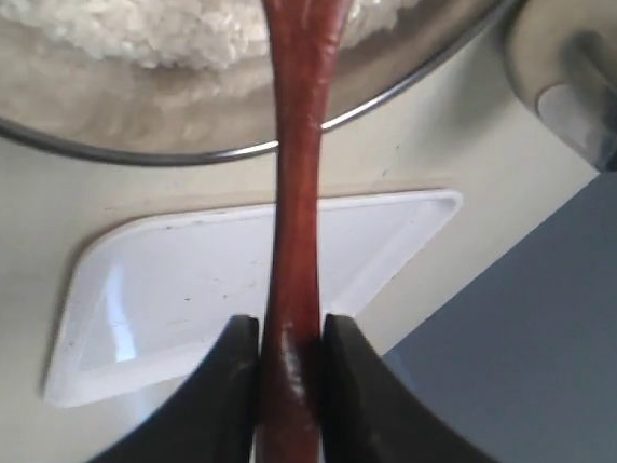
Range to point (x=437, y=199)? A rough figure will do. 14 inches
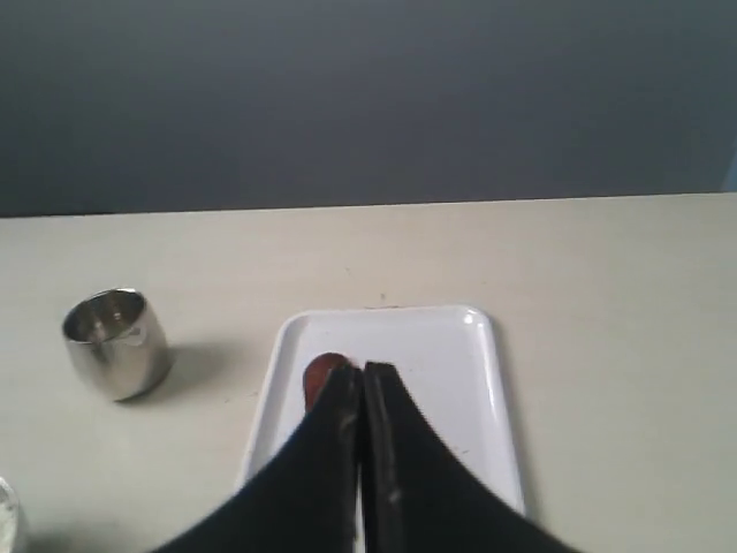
Range to point (x=731, y=128)? A rough figure will do. 34 inches
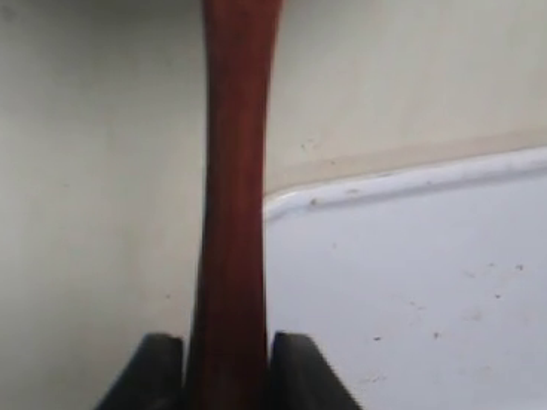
Range to point (x=234, y=300)? A rough figure will do. 4 inches
